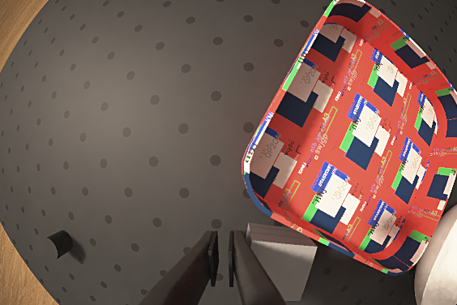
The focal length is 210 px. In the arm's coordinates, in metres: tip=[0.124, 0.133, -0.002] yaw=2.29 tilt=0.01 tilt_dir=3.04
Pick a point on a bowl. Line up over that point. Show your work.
Bowl: pixel (452, 257)
Spot straight below the gripper: (225, 234)
Gap right in the image ≈ 0.293 m
Gap up in the image ≈ -0.063 m
Image right, in the arm's axes = (cos(yaw), sin(yaw)) = (cos(2.29), sin(2.29)) = (-0.659, 0.752)
Image up, in the arm's axes = (-sin(yaw), cos(yaw)) = (-0.752, -0.659)
Move = gap right × image right + gap up × image up = 0.293 × (-0.659, 0.752) + (-0.063) × (-0.752, -0.659) = (-0.146, 0.262) m
Goal = tip + move = (0.124, 0.133) + (-0.146, 0.262) = (-0.022, 0.395) m
Distance to move = √((-0.146)² + 0.262²) = 0.300 m
Lined up to begin with (within 0.02 m)? 0.300 ≥ 0.02, so no
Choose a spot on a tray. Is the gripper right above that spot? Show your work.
Tray: pixel (359, 140)
Spot straight below the gripper: (225, 234)
Gap right in the image ≈ 0.108 m
Gap up in the image ≈ 0.074 m
Image right, in the arm's axes = (cos(yaw), sin(yaw)) = (cos(2.29), sin(2.29)) = (-0.659, 0.752)
Image up, in the arm's axes = (-sin(yaw), cos(yaw)) = (-0.752, -0.659)
Move = gap right × image right + gap up × image up = 0.108 × (-0.659, 0.752) + 0.074 × (-0.752, -0.659) = (-0.127, 0.032) m
Goal = tip + move = (0.124, 0.133) + (-0.127, 0.032) = (-0.003, 0.165) m
Distance to move = √((-0.127)² + 0.032²) = 0.131 m
Lined up (within 0.02 m)? 0.131 ≥ 0.02, so no
